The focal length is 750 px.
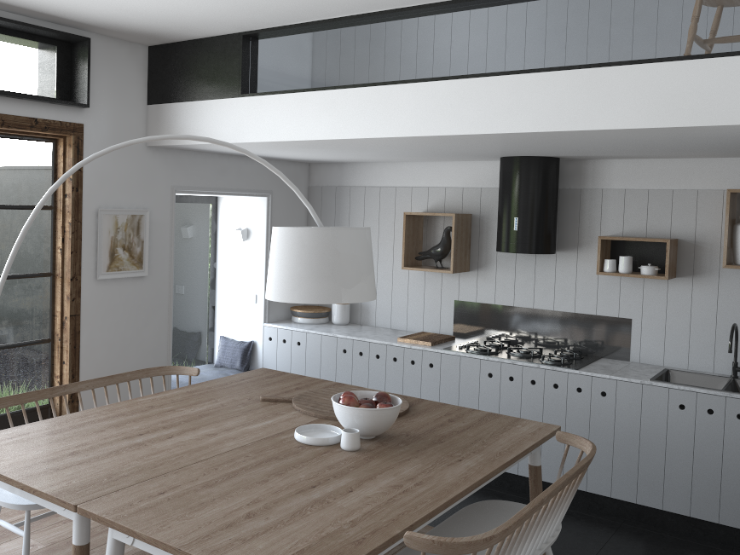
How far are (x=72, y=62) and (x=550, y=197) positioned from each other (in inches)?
131

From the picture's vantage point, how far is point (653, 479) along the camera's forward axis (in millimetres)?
4793

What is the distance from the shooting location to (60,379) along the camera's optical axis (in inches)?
190

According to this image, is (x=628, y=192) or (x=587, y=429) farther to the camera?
(x=628, y=192)

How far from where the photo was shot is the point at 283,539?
7.60 ft

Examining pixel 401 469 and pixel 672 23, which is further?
pixel 672 23

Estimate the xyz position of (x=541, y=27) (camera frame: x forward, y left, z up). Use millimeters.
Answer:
(3698, -836, 1224)

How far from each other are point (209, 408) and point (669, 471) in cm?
284

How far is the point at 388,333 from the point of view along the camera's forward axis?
614 cm

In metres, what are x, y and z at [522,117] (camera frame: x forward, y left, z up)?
(3.70, -0.74, 0.78)

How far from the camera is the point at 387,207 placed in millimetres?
6350

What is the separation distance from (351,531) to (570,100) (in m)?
2.24

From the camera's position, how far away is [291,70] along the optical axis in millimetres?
4535

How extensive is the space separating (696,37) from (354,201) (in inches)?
140

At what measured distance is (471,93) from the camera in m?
3.83

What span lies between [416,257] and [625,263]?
1616mm

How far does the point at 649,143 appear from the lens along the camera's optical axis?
4.14m

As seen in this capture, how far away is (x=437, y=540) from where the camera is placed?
224cm

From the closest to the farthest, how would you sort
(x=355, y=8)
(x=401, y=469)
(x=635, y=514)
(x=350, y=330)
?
1. (x=401, y=469)
2. (x=355, y=8)
3. (x=635, y=514)
4. (x=350, y=330)

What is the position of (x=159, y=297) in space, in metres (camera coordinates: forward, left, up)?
(5.40, 1.53, -0.15)

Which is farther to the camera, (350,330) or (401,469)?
(350,330)

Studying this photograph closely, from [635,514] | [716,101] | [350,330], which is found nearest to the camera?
[716,101]

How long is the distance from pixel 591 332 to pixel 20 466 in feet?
13.0
